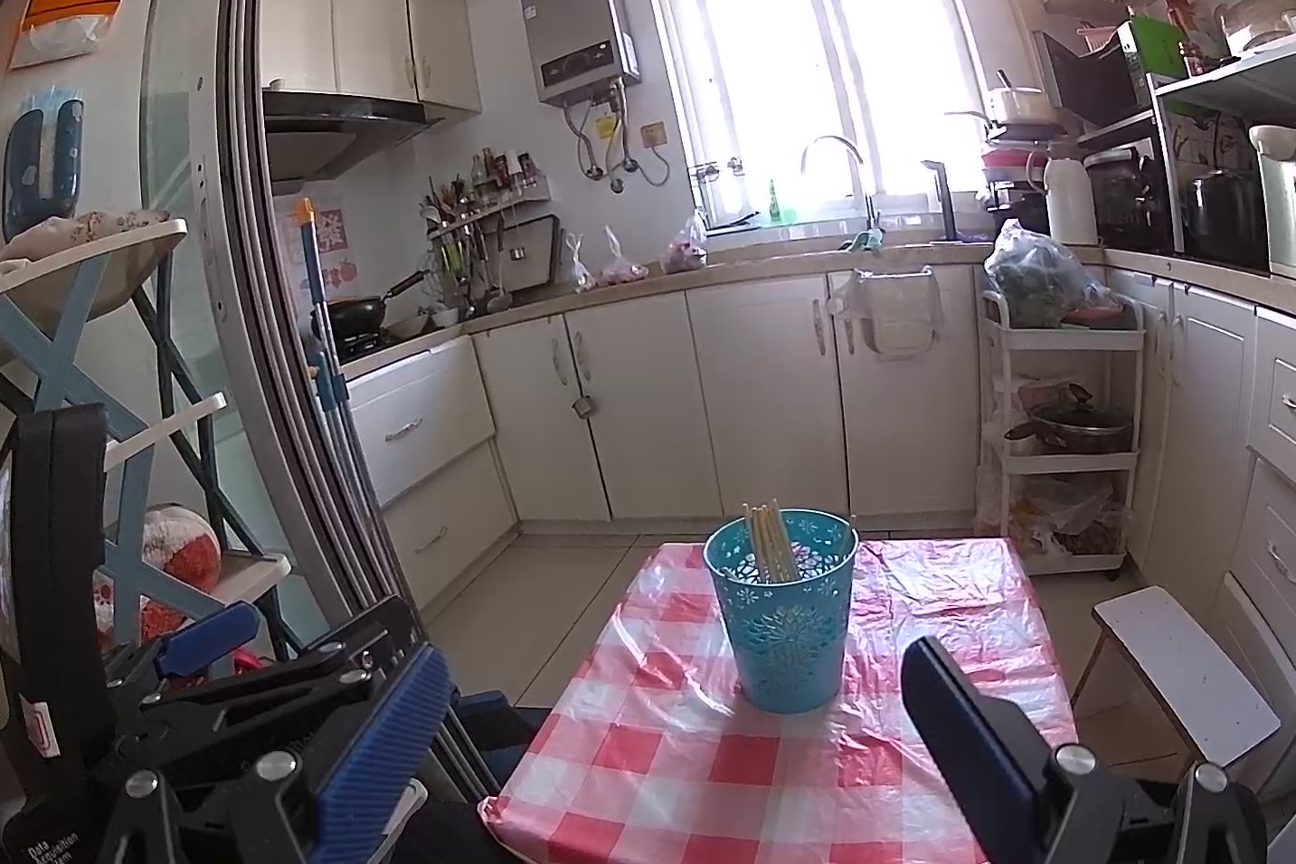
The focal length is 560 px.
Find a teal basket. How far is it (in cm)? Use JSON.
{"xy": [784, 631], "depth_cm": 43.6}
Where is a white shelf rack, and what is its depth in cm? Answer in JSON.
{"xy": [1000, 341], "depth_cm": 98.6}
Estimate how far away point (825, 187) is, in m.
1.66
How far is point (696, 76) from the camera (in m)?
1.59
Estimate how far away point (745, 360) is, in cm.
141.3
